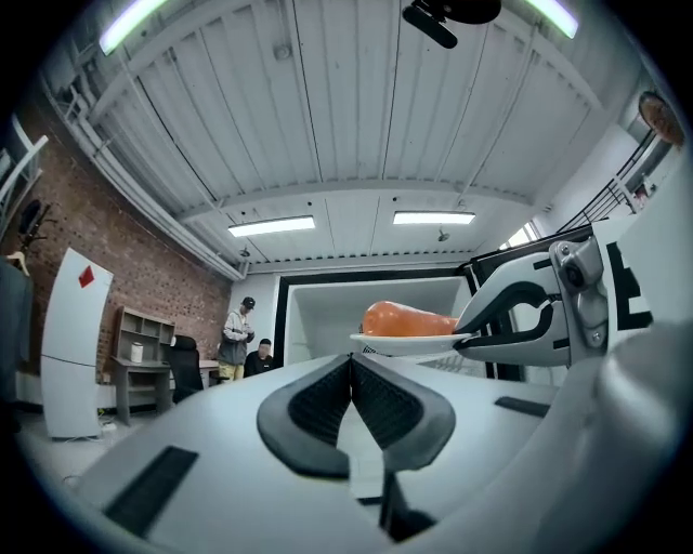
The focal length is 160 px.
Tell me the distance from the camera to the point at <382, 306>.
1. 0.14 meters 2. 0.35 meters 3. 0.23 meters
1.
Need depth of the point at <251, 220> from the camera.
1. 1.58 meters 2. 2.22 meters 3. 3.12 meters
2.
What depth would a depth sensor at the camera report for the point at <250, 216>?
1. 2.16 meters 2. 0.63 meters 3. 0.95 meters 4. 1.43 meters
1.
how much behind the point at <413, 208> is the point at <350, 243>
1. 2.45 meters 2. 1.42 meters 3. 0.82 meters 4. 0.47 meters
3.
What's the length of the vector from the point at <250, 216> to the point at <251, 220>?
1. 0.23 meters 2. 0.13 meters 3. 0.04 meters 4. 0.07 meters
4.
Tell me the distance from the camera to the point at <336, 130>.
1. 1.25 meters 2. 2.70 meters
1.
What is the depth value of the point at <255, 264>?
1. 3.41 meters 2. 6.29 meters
1.
